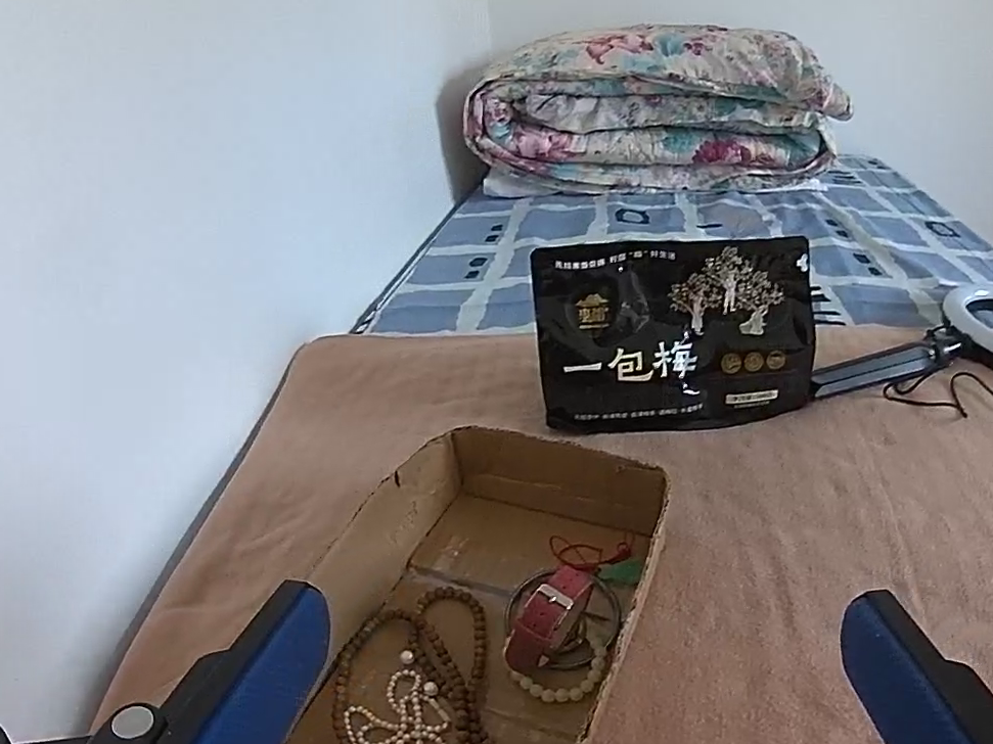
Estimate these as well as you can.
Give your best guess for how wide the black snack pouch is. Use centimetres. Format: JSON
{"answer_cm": 16}
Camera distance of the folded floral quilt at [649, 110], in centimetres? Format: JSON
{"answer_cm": 109}
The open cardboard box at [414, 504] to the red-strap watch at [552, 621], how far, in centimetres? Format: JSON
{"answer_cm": 16}
